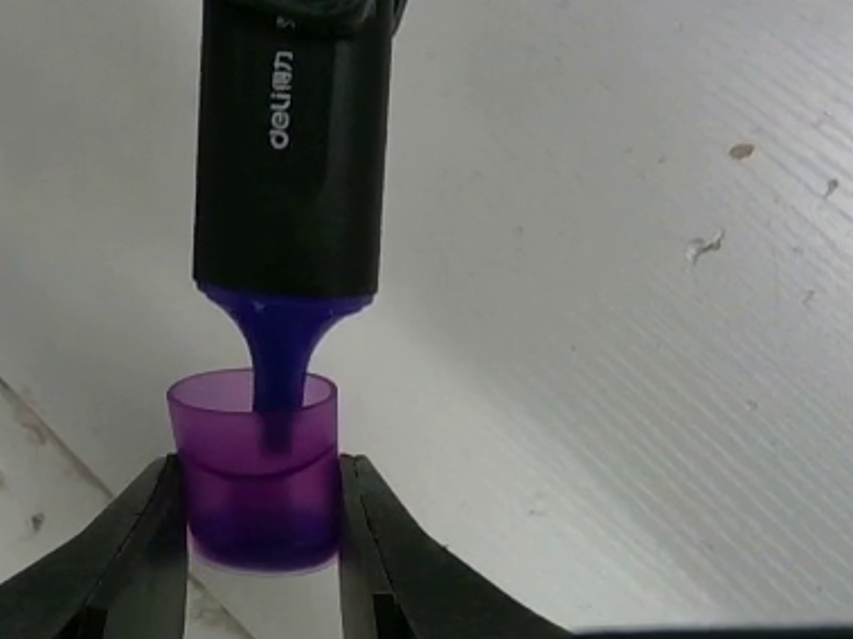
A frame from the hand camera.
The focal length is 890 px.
**What's the grasp width for the purple cap? (Unit: cm)**
2.4 centimeters.

